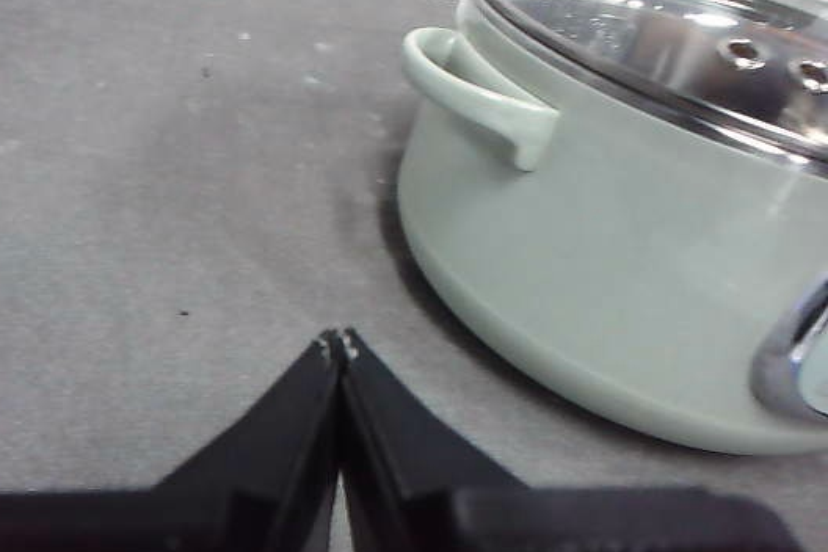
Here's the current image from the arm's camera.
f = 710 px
By how much should the gripper move forward to bring its tips level with the steamer at (624, 273)?
A: 10.4 cm
B: 15.8 cm
-> A
What lateral offset separates the steamer at (624, 273) from the gripper's fingertips?
A: 9.7 cm to the left
B: 9.7 cm to the right
-> B
